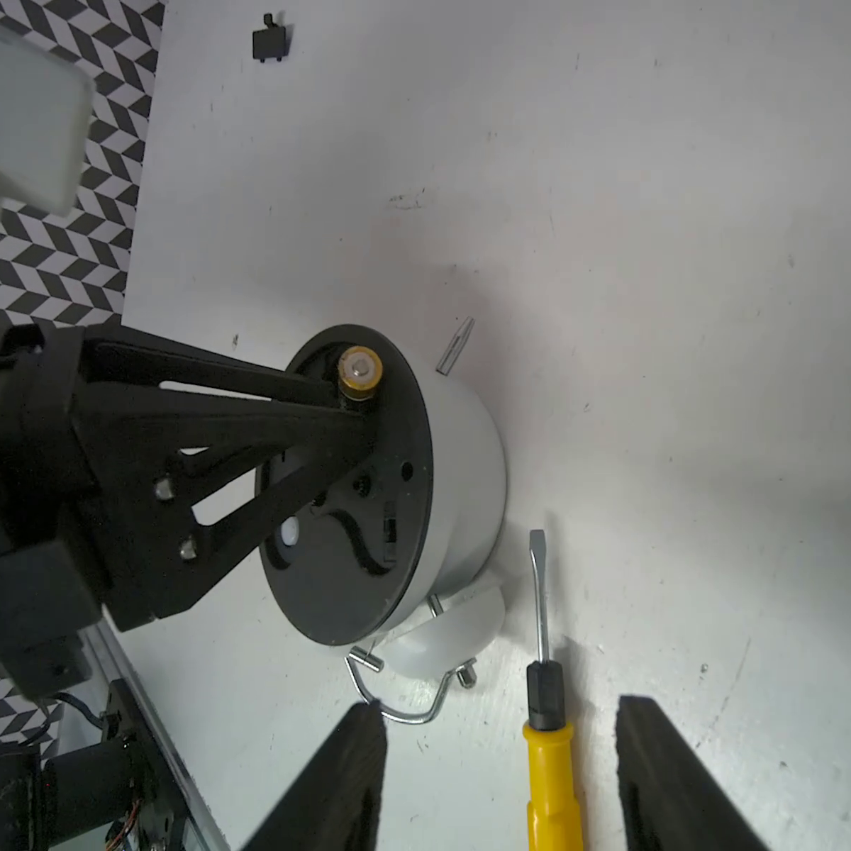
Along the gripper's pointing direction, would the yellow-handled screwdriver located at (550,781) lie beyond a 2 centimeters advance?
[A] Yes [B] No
[A] Yes

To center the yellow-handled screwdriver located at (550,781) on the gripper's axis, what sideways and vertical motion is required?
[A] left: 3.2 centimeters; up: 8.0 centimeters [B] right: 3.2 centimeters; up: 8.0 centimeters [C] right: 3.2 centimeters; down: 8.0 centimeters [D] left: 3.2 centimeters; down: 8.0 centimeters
[C] right: 3.2 centimeters; down: 8.0 centimeters

